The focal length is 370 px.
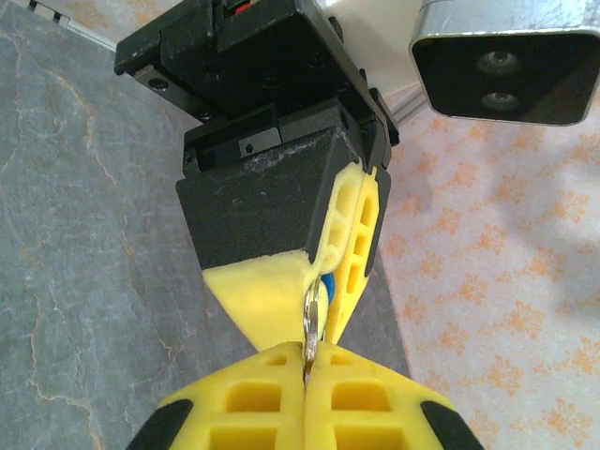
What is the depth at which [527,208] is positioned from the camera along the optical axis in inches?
24.31

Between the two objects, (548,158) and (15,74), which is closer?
(15,74)

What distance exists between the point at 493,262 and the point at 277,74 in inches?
25.26

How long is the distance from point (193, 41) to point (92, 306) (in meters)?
0.373

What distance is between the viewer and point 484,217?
0.668 m

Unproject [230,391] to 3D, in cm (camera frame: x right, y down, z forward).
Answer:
(-1.4, 3.3, 7.0)

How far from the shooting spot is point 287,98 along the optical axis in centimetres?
11.1

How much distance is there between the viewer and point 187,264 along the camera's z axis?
47.9 centimetres

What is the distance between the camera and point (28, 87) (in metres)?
0.447

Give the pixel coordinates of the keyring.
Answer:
(310, 323)

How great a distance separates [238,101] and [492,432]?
0.664m

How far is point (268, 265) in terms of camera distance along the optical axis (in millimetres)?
99

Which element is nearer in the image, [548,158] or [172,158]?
[172,158]

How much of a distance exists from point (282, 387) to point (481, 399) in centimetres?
65.3

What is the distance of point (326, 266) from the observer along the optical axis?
0.110 meters

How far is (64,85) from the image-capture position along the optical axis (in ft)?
1.573

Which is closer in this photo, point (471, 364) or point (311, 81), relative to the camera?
point (311, 81)

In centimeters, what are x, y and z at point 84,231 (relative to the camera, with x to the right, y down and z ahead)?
(-24.8, 1.0, 41.3)
